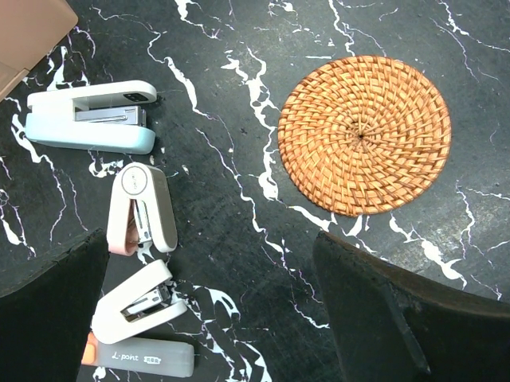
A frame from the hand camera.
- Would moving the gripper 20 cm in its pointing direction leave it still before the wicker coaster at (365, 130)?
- no
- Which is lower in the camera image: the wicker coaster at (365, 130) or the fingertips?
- the fingertips
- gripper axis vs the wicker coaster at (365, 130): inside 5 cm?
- no
